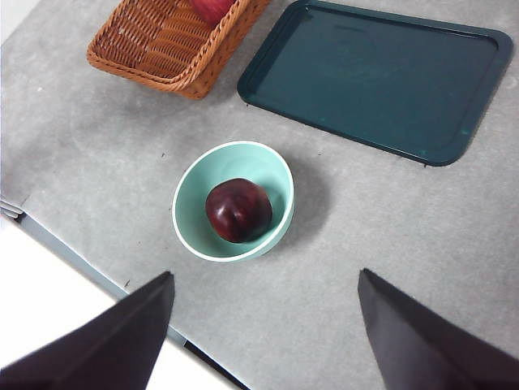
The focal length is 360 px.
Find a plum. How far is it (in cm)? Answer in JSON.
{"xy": [237, 210], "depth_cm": 32.7}
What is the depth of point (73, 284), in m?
0.423
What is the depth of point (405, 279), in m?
0.314
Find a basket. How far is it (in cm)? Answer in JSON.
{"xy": [166, 41], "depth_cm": 53.2}
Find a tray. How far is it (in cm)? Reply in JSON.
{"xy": [381, 73], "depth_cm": 39.9}
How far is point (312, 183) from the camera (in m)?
0.379
